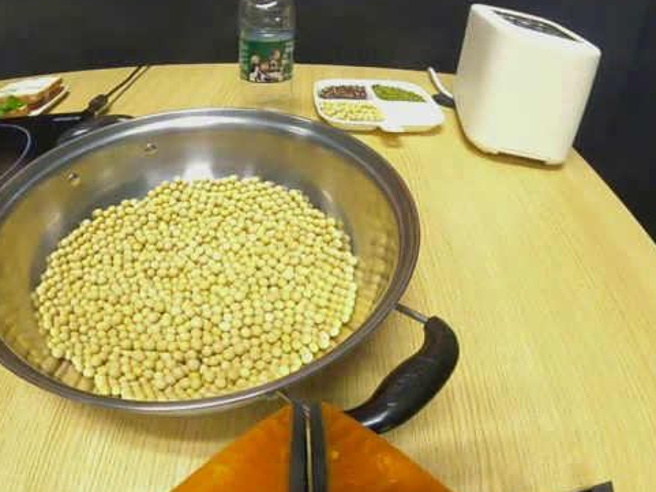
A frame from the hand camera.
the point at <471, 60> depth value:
0.489 m.
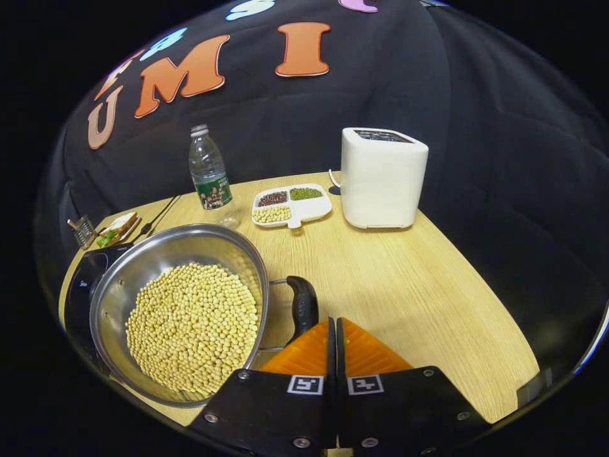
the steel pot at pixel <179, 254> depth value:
0.281 m.
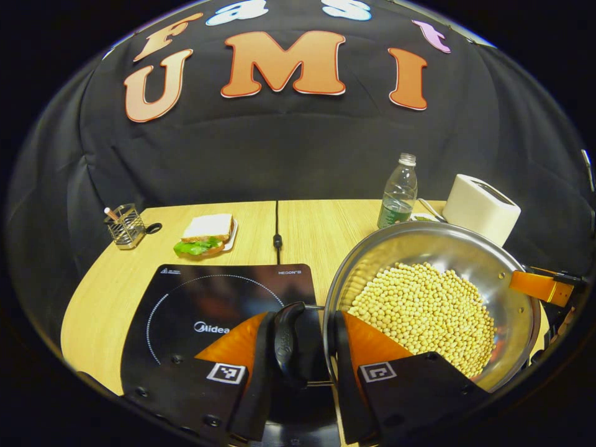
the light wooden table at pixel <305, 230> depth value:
0.492 m.
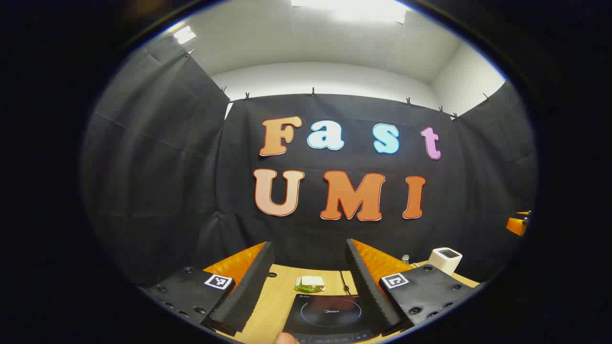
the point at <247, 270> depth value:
0.089 m.
